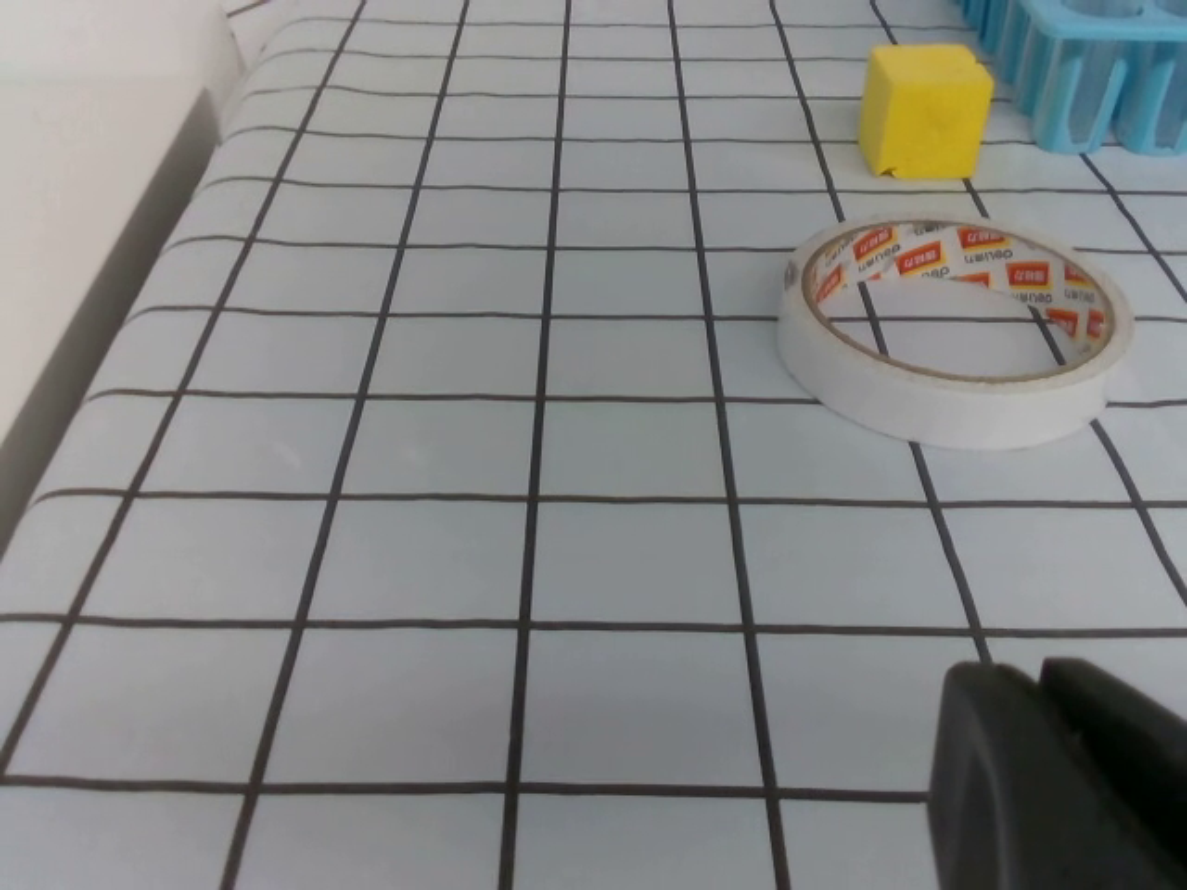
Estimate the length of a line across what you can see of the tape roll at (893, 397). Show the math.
True size ≈ 9.0 cm
Edge pixels: (783, 303), (1121, 357)
Apparent size = √((1121 - 783)² + (357 - 303)²) = 342 px
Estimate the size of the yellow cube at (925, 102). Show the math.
True size ≈ 4.8 cm
Edge pixels: (925, 45), (925, 177)
Apparent size = 177 - 45 = 132 px
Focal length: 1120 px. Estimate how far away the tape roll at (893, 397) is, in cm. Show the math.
Distance = focal length · true size / apparent size = 1120 · 9.0 / 342 = 29.5 cm
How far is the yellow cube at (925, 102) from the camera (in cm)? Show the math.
Distance = focal length · true size / apparent size = 1120 · 4.8 / 132 = 40.7 cm
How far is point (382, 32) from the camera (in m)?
0.54
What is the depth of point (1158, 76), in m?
0.42
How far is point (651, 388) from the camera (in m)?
0.32
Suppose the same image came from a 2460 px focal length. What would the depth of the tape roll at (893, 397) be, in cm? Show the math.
Distance = focal length · true size / apparent size = 2460 · 9.0 / 342 = 64.7 cm
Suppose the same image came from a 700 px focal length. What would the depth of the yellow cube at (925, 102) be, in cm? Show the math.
Distance = focal length · true size / apparent size = 700 · 4.8 / 132 = 25.5 cm
